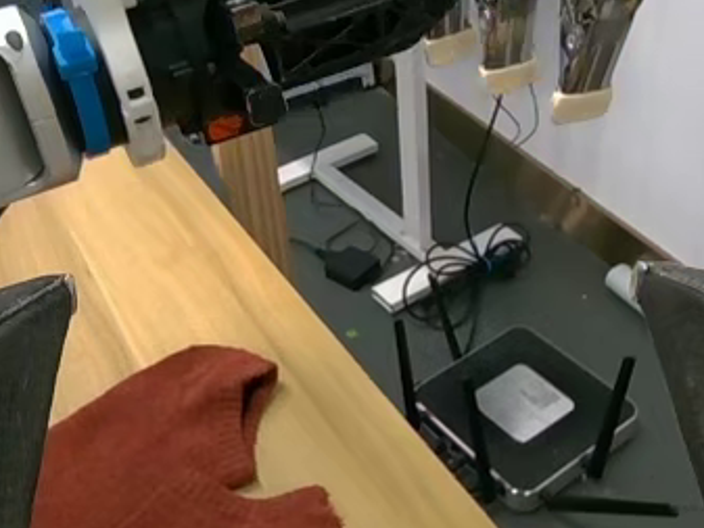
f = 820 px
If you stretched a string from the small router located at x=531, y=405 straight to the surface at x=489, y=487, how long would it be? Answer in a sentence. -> Measured point to point, the small router located at x=531, y=405 and the surface at x=489, y=487 are 134 mm apart.
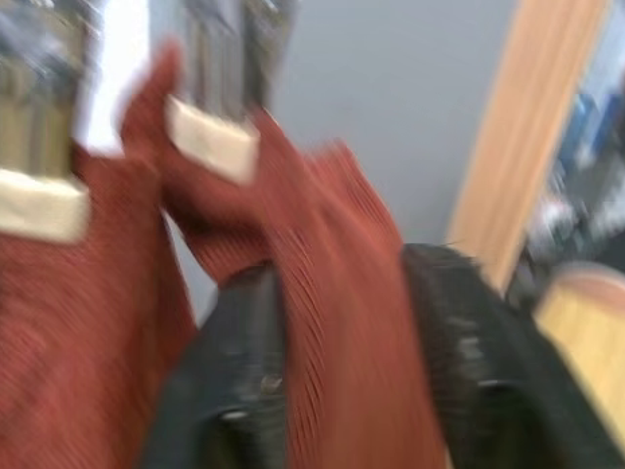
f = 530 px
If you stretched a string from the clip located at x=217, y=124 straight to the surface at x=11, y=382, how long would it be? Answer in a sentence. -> Measured point to point, the clip located at x=217, y=124 and the surface at x=11, y=382 are 51 mm apart.
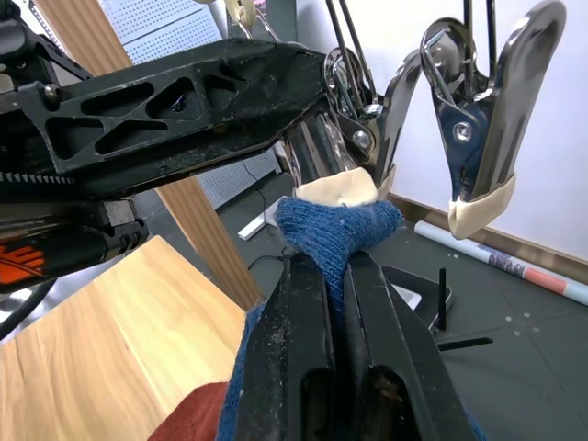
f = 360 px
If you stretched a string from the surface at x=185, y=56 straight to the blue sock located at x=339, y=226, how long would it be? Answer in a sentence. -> Measured point to point, the surface at x=185, y=56 and the blue sock located at x=339, y=226 are 54 mm apart.
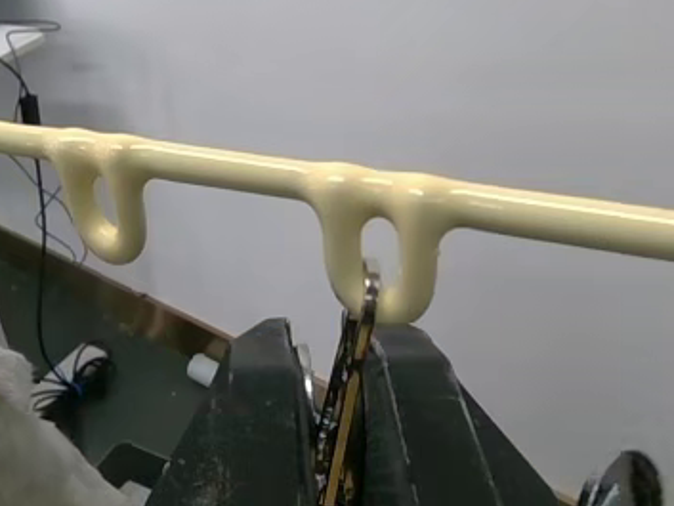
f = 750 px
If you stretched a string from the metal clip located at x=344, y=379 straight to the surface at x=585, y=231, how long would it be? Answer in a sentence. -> Measured point to point, the metal clip located at x=344, y=379 and the surface at x=585, y=231 are 31 mm apart.
